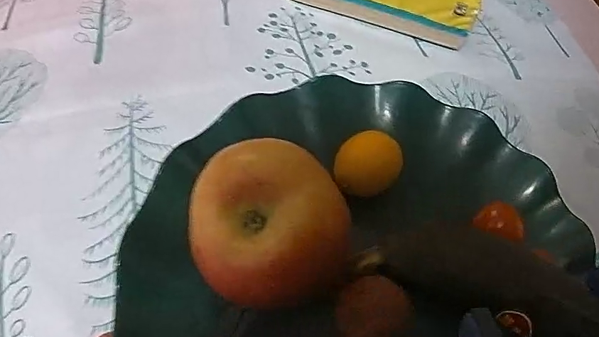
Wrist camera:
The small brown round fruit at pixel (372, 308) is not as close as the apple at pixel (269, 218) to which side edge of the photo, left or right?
left
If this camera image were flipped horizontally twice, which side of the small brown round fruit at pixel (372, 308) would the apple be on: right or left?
left
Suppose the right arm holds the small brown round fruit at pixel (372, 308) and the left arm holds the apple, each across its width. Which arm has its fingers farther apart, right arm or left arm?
left arm
